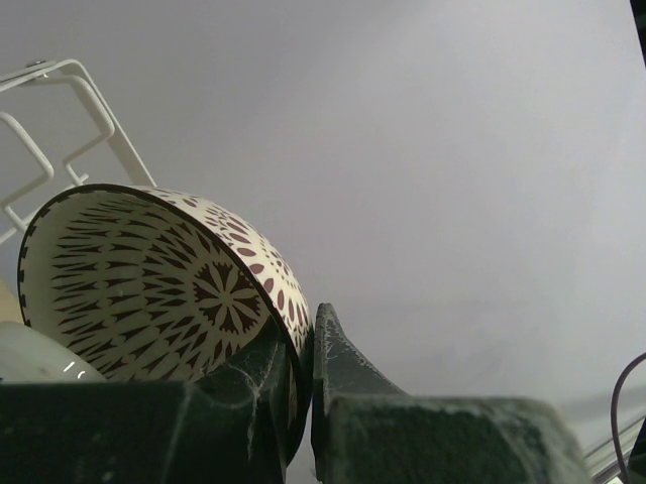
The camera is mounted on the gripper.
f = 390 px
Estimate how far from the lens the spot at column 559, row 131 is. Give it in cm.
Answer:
60.9
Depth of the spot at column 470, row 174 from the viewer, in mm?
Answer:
577
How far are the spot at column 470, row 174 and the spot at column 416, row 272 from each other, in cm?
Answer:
16.5
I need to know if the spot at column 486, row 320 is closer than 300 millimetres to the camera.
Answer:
no
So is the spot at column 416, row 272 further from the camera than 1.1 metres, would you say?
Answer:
no
